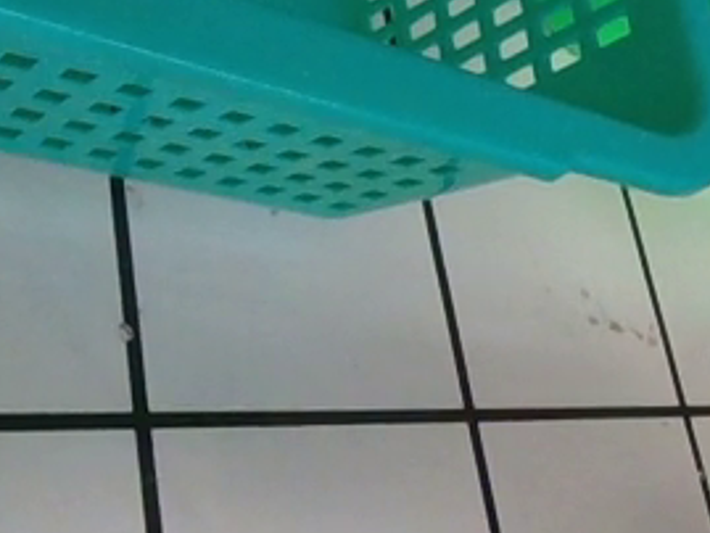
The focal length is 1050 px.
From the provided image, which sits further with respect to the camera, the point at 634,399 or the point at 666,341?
the point at 666,341

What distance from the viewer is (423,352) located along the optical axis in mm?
293

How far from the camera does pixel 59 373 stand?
23.0cm

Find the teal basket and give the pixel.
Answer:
(114, 64)

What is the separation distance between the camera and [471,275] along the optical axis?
12.45 inches

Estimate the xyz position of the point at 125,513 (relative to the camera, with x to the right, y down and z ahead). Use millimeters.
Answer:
(-49, 53, 225)

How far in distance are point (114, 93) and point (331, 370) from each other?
10.3cm

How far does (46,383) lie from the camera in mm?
227

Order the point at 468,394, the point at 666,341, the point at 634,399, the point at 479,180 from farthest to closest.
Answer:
the point at 666,341 > the point at 634,399 > the point at 468,394 > the point at 479,180

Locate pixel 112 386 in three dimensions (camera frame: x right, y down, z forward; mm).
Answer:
(-54, 27, 235)

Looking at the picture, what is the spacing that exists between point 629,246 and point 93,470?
217 millimetres

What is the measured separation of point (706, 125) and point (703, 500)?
0.166 metres

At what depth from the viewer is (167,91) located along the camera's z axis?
19.2 cm

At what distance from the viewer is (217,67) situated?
14.9 centimetres

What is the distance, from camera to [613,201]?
1.231 ft

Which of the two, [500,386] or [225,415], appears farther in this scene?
[500,386]

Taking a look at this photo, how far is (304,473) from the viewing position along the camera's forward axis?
0.255 meters
